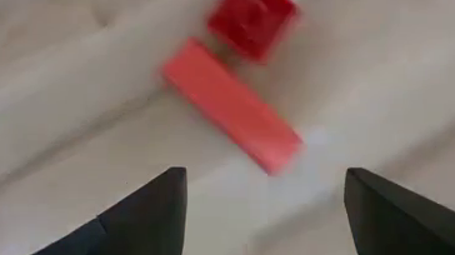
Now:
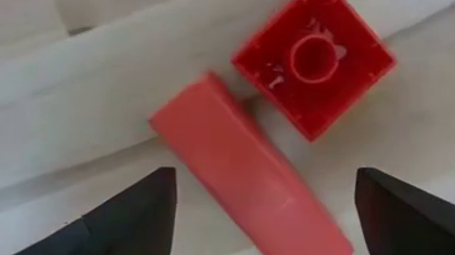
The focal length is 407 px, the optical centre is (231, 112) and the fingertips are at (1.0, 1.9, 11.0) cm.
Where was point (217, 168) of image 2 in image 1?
[206, 95]
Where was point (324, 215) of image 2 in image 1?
[279, 121]
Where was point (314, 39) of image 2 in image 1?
[251, 5]
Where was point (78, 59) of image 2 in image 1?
[108, 42]
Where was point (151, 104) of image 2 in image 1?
[158, 62]
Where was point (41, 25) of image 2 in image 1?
[82, 24]
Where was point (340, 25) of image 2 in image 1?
out of view
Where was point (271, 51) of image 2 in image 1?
[228, 15]
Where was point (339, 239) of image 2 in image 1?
[290, 134]
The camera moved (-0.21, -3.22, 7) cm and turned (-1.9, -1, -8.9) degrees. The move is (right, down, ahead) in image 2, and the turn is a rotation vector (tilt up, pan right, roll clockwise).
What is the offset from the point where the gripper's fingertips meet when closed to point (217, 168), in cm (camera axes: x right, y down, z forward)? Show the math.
Match in image 1: (206, 95)
Lens distortion: small
With the camera's turn undone = (206, 95) rotated by (1.9, 1, 8.9) degrees = (217, 78)
Parallax in y = 78 - 168 = -90 px
Pixels from centre = 78 - 112 = -34 px
Depth = (focal length * move down - pixels from centre * move ahead) / parallax = (407 * (-3.22) - (-34) * 7) / (-90) = (-1310.54 - (-238)) / (-90) = -1072.54 / (-90) = 11.9 cm
Right of the camera = (x - centre x) * depth / focal length = (217 - 231) * 11.9 / 407 = -0.4 cm
Down from the camera = (y - centre y) * depth / focal length = (168 - 112) * 11.9 / 407 = 1.6 cm
From the fingertips = (right, down, depth) - fingertips = (-0.4, 1.6, 11.9) - (1.0, 1.9, 11.0) = (-1.4, -0.3, 0.9) cm
If I closed now, would that point be between the fingertips? maybe
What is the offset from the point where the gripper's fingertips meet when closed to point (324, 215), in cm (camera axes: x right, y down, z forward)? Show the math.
Match in image 1: (279, 121)
Lens distortion: small
With the camera's turn undone = (279, 121) rotated by (1.9, 1, 8.9) degrees = (285, 115)
Parallax in y = 115 - 215 = -100 px
Pixels from centre = 115 - 112 = 3 px
Depth = (focal length * move down - pixels from centre * move ahead) / parallax = (407 * (-3.22) - 3 * 7) / (-100) = (-1310.54 - 21) / (-100) = -1331.54 / (-100) = 13.3 cm
Right of the camera = (x - centre x) * depth / focal length = (324 - 231) * 13.3 / 407 = 3.0 cm
Down from the camera = (y - centre y) * depth / focal length = (215 - 112) * 13.3 / 407 = 3.4 cm
From the fingertips = (right, down, depth) - fingertips = (3.0, 3.4, 13.3) - (1.0, 1.9, 11.0) = (2.0, 1.5, 2.3) cm
If I closed now, would that point be between the fingertips? no
